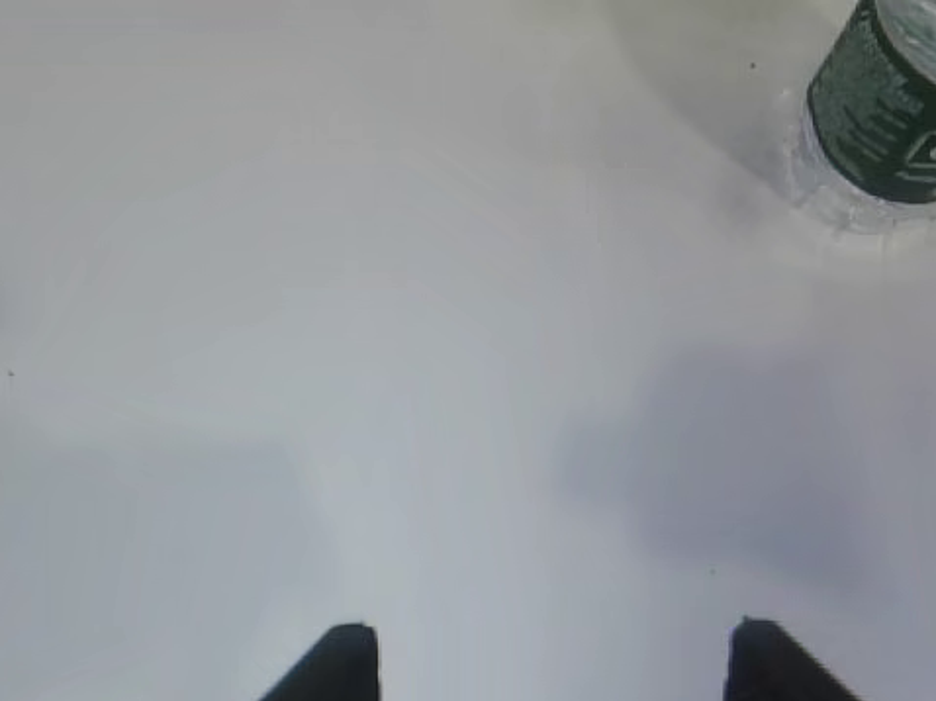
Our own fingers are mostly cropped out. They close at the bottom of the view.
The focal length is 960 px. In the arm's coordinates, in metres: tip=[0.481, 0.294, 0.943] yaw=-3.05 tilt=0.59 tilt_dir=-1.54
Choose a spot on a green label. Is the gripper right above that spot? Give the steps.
Green label: at (905, 138)
Going straight down, the gripper lands at: (516, 668)
Gap right in the picture ≈ 0.103 m
Gap up in the picture ≈ 0.143 m
Picture right, in the arm's axes = (cos(yaw), sin(yaw)) = (cos(-3.05), sin(-3.05)) = (-0.996, -0.091)
Picture up, in the arm's axes = (-sin(yaw), cos(yaw)) = (0.091, -0.996)
Move = gap right * picture right + gap up * picture up = 0.103 * (-0.996, -0.091) + 0.143 * (0.091, -0.996) = (-0.090, -0.152) m
Goal = tip + move = (0.481, 0.294) + (-0.090, -0.152) = (0.391, 0.142) m
Distance to move = sqrt((-0.090)^2 + (-0.152)^2) = 0.177 m
Lined up (within 0.02 m)? 0.177 >= 0.02, so no
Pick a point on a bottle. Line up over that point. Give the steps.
Bottle: at (927, 89)
Going straight down, the gripper lands at: (516, 668)
Gap right in the picture ≈ 0.100 m
Gap up in the picture ≈ 0.146 m
Picture right, in the arm's axes = (cos(yaw), sin(yaw)) = (cos(-3.05), sin(-3.05)) = (-0.996, -0.091)
Picture up, in the arm's axes = (-sin(yaw), cos(yaw)) = (0.091, -0.996)
Move = gap right * picture right + gap up * picture up = 0.100 * (-0.996, -0.091) + 0.146 * (0.091, -0.996) = (-0.086, -0.155) m
Goal = tip + move = (0.481, 0.294) + (-0.086, -0.155) = (0.395, 0.139) m
Distance to move = sqrt((-0.086)^2 + (-0.155)^2) = 0.177 m
Lined up already (within 0.02 m)? 0.177 >= 0.02, so no
